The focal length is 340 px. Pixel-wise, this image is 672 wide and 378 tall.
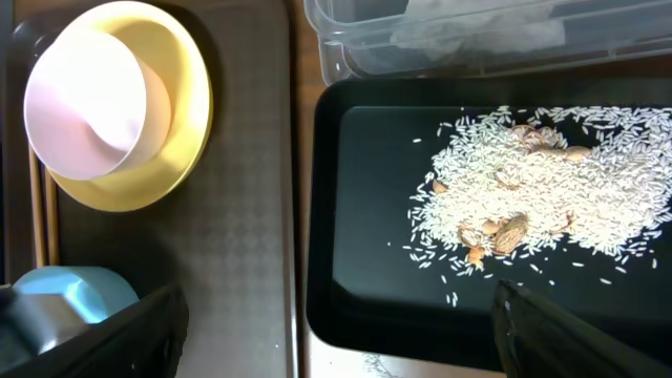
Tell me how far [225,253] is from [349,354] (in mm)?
134

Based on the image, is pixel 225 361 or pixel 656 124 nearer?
pixel 656 124

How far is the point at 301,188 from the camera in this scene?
0.924ft

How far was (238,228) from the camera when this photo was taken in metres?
0.29

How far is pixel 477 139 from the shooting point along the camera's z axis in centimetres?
25.0

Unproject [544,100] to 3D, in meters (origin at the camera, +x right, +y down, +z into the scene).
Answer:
(0.149, -0.061, 0.238)

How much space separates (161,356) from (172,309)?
0.01 meters

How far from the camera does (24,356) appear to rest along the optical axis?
0.18m

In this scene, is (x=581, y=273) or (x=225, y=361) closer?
(x=581, y=273)

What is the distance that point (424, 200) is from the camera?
0.849ft

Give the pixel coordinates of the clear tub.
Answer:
[336, 63]

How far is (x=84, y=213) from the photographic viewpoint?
0.33 metres

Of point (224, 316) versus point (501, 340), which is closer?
point (501, 340)

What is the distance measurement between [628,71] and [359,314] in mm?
254

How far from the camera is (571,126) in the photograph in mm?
236

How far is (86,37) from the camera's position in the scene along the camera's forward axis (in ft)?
0.90

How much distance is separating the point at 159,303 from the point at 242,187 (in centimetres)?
21.5

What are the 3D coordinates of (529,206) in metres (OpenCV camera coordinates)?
(0.140, 0.013, 0.241)

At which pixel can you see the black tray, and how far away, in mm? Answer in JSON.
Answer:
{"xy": [357, 210], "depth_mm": 271}
